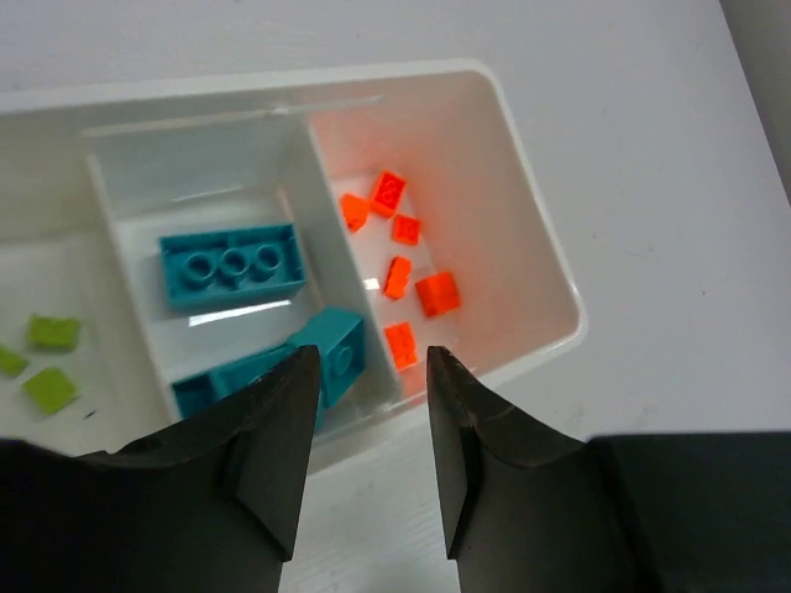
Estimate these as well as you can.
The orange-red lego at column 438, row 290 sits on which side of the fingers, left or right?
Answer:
Right
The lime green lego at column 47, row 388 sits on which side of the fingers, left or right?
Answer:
Left
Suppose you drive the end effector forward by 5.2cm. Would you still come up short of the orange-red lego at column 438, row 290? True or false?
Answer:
True
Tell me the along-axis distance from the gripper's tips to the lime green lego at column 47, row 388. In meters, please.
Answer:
0.016m
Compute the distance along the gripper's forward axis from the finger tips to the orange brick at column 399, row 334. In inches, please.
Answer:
3.0in
